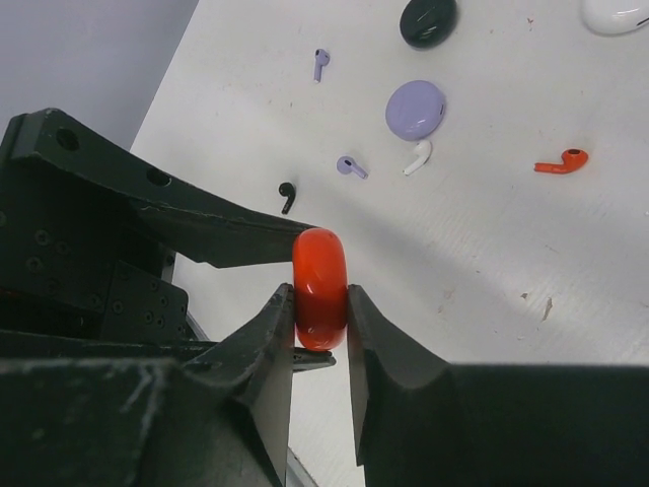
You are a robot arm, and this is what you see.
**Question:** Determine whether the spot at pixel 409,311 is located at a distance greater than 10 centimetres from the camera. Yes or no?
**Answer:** Yes.

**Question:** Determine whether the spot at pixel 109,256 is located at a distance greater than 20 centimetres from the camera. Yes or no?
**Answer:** No.

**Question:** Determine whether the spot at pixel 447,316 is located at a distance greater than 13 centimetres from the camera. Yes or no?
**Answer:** Yes.

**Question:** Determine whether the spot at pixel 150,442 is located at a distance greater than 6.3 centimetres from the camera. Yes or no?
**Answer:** No.

